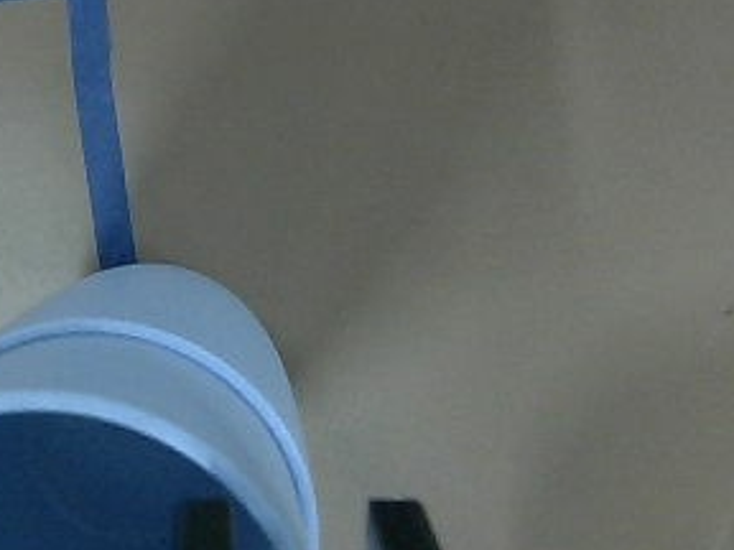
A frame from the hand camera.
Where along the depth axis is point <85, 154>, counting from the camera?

The z-distance from the camera to point <85, 154> is 301 mm.

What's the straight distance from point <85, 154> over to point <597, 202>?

Point <85, 154> and point <597, 202> are 131 mm apart.

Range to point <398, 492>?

Point <398, 492> has a depth from the camera of 325 mm.

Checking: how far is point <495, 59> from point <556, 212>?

distance from point <495, 59> to point <556, 212> is roughly 42 mm

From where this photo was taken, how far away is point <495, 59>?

Measured from the camera, point <495, 59> is 300 mm away.

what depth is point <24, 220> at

The range from the camera to point <24, 220> is 304 mm.

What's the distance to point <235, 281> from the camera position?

The estimated depth of point <235, 281> from the camera is 310 mm.

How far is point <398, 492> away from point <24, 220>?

Taking depth into account, point <398, 492> and point <24, 220> are 122 mm apart.

